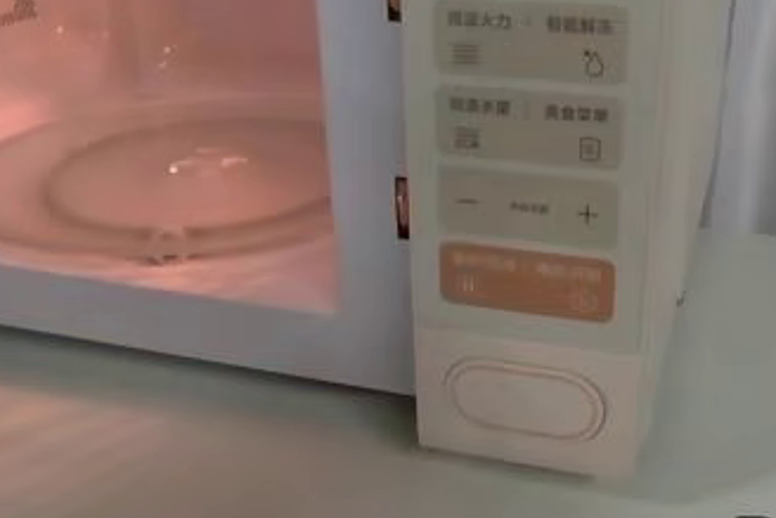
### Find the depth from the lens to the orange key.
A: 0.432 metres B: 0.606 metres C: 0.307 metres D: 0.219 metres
C

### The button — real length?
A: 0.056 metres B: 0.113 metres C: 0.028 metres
A

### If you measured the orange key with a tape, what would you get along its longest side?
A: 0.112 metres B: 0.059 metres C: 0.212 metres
B

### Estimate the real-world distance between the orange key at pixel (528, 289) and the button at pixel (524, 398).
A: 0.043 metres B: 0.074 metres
A

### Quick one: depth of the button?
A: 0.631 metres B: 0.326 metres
B

